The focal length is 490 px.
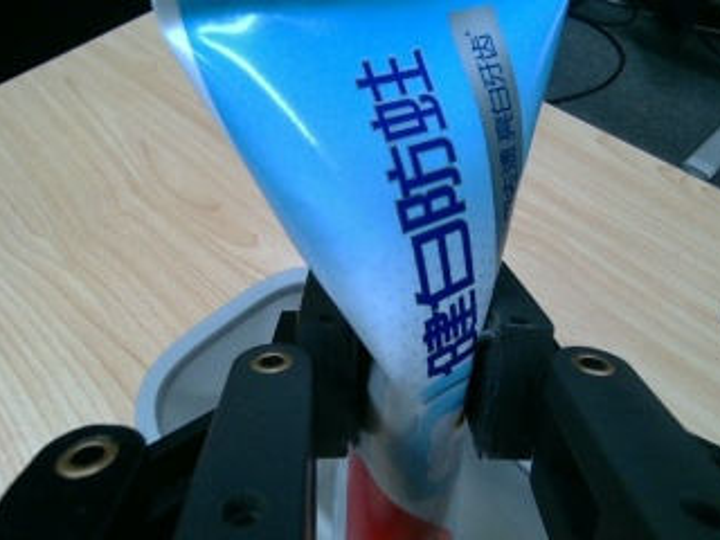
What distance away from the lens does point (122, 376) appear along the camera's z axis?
0.26m

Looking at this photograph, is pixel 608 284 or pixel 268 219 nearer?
pixel 608 284

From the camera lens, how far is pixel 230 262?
30.0 cm

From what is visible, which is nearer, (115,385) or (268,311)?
(268,311)

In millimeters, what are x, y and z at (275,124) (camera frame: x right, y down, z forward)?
(-11, -19, 63)

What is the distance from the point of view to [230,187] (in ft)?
1.10

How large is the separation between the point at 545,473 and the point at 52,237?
337 mm

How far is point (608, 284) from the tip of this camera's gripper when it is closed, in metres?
0.22

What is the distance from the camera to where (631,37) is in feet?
4.94

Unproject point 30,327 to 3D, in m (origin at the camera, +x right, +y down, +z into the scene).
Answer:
(-0.191, 0.033, 0.281)

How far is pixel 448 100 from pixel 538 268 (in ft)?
0.80

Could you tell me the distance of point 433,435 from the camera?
83 mm

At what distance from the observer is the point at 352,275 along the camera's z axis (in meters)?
0.07

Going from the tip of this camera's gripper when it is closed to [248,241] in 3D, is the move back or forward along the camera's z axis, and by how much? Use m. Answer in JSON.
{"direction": "forward", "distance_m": 0.196}

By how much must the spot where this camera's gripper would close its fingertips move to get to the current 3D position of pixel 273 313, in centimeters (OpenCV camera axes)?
(-3.7, 0.5, 4.3)

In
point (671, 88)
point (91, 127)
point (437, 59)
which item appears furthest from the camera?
point (671, 88)

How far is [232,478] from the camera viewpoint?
0.173ft

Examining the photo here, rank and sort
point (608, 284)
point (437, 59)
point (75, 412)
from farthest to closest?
point (608, 284) → point (75, 412) → point (437, 59)

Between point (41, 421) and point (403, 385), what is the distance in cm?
25.0

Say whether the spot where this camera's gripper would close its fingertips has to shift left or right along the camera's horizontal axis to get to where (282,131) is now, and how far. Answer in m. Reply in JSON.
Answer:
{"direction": "left", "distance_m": 0.020}

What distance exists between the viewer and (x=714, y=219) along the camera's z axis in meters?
0.30

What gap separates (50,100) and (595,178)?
0.42 metres

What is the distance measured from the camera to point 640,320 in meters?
0.27

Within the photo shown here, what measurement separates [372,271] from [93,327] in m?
0.26

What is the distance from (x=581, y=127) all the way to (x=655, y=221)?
92 millimetres

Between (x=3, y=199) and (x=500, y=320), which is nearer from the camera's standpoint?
(x=500, y=320)

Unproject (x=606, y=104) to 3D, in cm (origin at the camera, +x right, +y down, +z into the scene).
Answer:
(68.1, -45.7, 134.0)
